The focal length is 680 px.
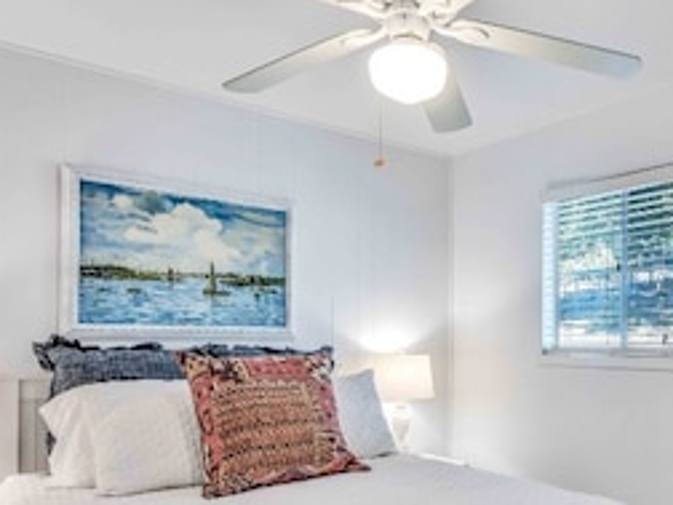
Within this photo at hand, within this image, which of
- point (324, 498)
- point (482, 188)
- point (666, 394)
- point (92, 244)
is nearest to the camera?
point (324, 498)

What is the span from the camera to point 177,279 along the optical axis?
3.32 meters

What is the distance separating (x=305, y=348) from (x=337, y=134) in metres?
1.13

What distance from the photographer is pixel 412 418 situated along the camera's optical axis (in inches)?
151

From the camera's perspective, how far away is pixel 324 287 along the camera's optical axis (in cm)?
369

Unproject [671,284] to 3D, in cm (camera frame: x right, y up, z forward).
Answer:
(145, -13, 276)

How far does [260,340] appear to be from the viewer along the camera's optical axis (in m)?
3.48

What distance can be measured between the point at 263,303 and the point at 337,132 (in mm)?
999

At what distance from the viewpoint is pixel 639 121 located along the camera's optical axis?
300 centimetres

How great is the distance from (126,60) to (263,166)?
72cm

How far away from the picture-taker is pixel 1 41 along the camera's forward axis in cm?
313

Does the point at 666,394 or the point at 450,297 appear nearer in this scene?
the point at 666,394

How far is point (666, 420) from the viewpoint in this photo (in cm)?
267

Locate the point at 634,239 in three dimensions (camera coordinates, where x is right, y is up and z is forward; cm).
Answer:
(136, 7, 297)

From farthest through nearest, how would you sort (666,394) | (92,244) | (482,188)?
(482,188) → (92,244) → (666,394)

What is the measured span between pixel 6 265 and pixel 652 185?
2650 millimetres

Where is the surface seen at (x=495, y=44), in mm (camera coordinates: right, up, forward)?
(459, 567, 1982)

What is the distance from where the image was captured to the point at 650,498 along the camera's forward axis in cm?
268

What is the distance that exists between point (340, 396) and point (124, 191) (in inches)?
49.7

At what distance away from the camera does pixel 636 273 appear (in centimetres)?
293

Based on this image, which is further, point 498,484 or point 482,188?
point 482,188

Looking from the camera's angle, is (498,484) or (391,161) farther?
(391,161)

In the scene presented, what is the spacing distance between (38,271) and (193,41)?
1.09m
